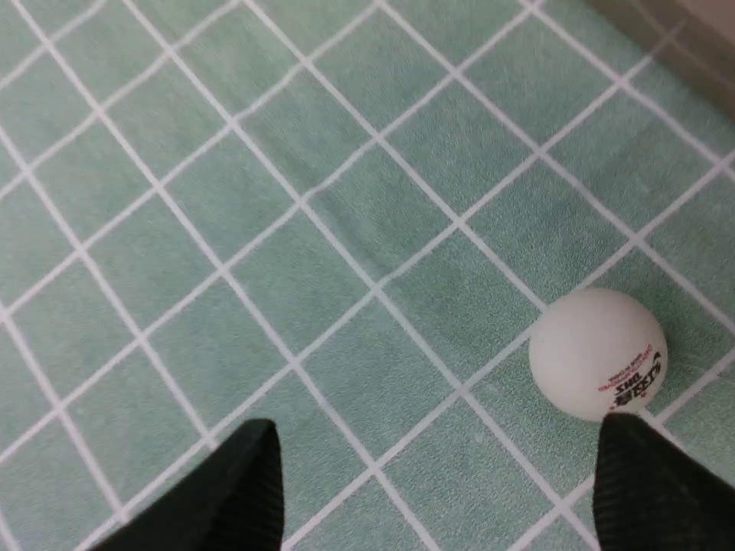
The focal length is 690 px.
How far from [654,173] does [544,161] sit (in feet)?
0.133

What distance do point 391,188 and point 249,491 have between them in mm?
191

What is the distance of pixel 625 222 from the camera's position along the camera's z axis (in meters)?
0.248

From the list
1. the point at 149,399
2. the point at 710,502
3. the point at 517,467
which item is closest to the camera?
the point at 710,502

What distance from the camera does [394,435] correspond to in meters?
0.246

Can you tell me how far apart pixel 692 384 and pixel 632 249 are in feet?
0.169

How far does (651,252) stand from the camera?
0.242 metres

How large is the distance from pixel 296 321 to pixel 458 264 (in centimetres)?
6.6

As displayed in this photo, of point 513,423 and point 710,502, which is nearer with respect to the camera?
point 710,502

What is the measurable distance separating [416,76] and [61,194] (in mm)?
165

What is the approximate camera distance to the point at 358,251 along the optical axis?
0.273 m

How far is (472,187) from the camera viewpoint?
270 millimetres

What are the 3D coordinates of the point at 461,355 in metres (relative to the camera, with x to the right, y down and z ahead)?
(0.034, 0.029, 0.248)

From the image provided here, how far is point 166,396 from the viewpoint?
275 mm

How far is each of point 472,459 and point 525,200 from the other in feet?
0.322

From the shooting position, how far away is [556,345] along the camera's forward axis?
0.692 feet

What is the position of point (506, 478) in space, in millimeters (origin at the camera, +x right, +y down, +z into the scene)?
(47, 69, 231)

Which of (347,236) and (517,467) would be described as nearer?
(517,467)

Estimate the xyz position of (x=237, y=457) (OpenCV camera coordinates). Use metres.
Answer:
(-0.019, 0.026, 0.101)

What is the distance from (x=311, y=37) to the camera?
1.030 ft

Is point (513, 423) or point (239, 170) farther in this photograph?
point (239, 170)

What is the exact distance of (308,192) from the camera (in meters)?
0.287

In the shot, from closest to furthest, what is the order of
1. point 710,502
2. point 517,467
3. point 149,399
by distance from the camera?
point 710,502 < point 517,467 < point 149,399
